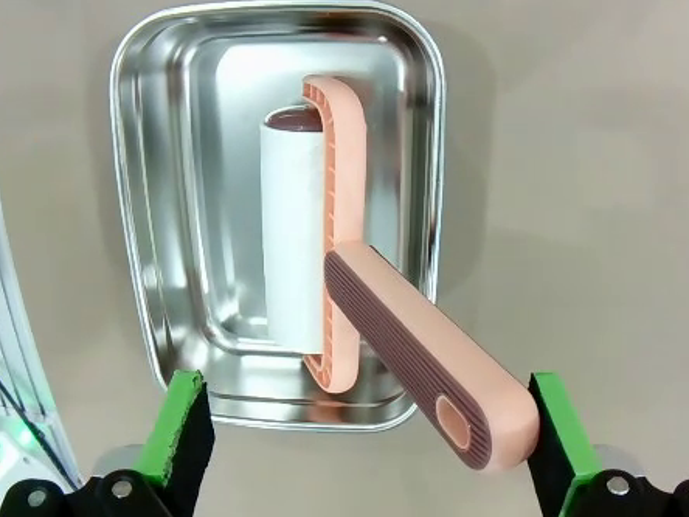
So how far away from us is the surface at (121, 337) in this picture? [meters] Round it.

0.31 m.

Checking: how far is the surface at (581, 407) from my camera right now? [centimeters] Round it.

30 cm.

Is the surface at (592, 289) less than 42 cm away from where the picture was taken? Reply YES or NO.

YES.

